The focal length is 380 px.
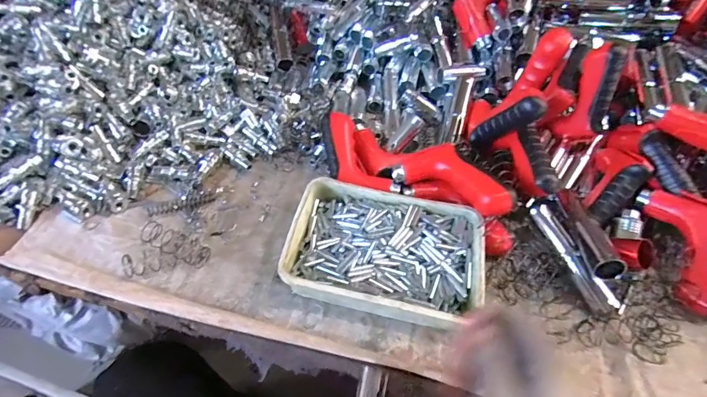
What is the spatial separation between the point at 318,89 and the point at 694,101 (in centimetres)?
49.2

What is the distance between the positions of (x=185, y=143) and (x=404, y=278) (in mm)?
329

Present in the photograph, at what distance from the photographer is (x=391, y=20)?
23.69 inches

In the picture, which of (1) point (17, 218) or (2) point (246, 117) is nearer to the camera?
(1) point (17, 218)

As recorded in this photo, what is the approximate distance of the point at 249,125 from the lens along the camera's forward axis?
1.720 ft

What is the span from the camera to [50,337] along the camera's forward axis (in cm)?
85.9

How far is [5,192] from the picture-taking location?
41.8cm

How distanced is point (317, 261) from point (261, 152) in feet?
0.62

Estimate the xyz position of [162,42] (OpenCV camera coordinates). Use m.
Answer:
(-0.264, -0.216, 0.525)

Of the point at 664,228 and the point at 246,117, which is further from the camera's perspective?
the point at 246,117

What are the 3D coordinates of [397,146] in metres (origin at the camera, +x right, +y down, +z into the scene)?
(0.059, -0.069, 0.507)

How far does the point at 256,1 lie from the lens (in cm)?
63.6

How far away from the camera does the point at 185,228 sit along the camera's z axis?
43.1 centimetres

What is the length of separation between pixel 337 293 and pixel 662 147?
16.53 inches

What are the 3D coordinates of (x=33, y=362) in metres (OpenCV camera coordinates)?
(-0.895, 0.459, 1.061)

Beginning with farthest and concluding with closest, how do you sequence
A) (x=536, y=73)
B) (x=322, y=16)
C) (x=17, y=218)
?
1. (x=322, y=16)
2. (x=536, y=73)
3. (x=17, y=218)

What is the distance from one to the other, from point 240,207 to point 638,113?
52.4cm

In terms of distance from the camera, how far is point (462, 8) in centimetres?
57.0

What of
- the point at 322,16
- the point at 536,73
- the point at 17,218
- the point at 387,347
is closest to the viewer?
the point at 387,347

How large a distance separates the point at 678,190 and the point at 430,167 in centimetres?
29.0

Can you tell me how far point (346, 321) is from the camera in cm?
37.3

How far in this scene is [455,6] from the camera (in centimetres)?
57.4

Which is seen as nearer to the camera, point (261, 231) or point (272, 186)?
point (261, 231)
